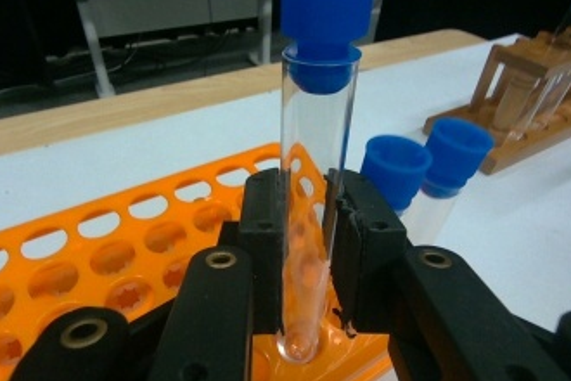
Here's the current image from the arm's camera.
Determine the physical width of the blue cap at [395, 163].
Around 1.5 cm.
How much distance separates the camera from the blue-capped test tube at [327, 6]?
Around 5.4 cm.
